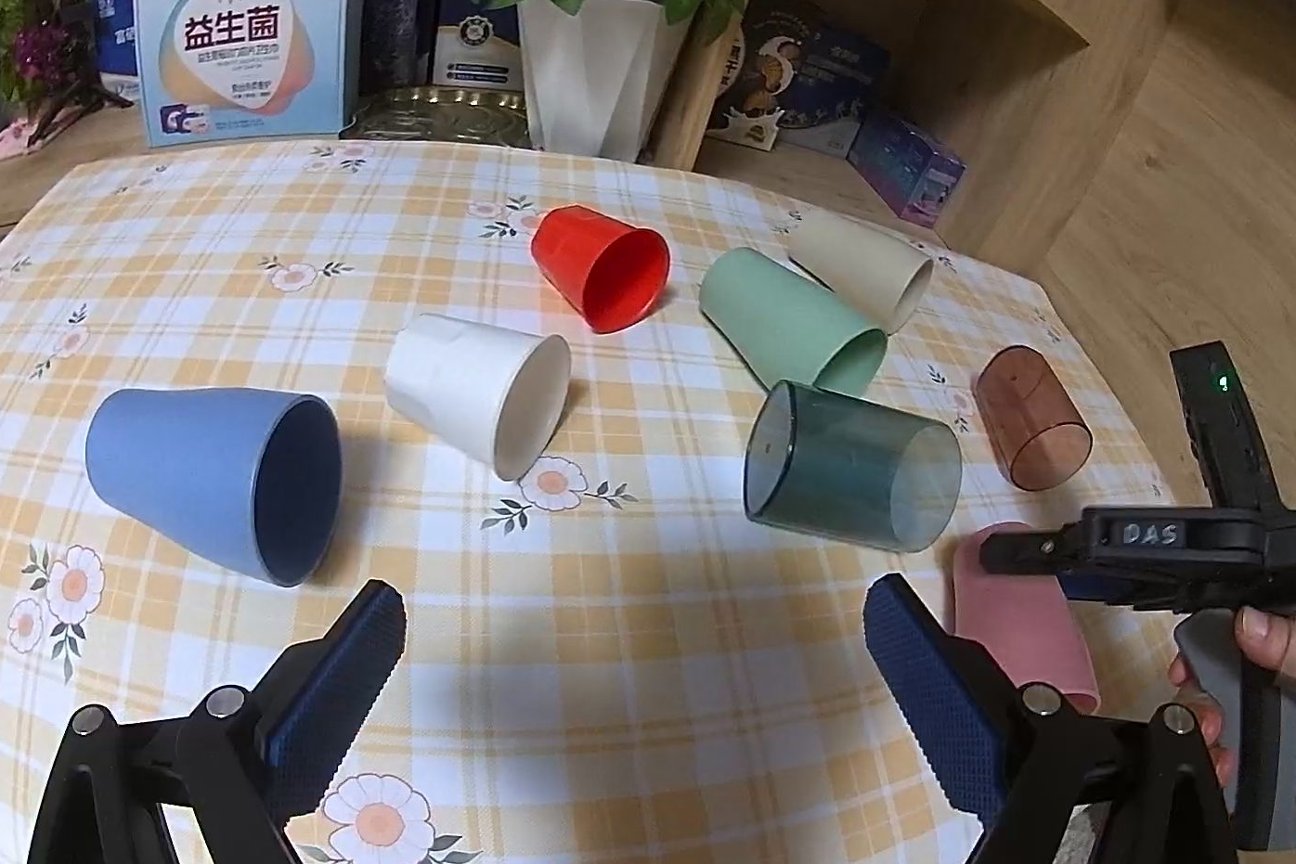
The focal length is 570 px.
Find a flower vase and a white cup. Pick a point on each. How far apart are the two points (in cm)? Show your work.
Flower vase: at (596, 70), depth ≈ 43.3 cm
White cup: at (487, 389), depth ≈ 20.9 cm
Gap in the image plane ≈ 29.2 cm
Depth gap = 43.3 - 20.9 = 22.4 cm
Total distance = √(gap in the image plane² + depth gap²) = √(29.2² + 22.4²) = 36.8 cm
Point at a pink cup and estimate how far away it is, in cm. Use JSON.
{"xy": [1018, 619], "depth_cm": 19.6}
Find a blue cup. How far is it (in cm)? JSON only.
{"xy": [235, 472], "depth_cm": 14.3}
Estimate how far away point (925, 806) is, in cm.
18.1
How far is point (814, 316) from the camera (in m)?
0.28
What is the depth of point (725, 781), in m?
0.18
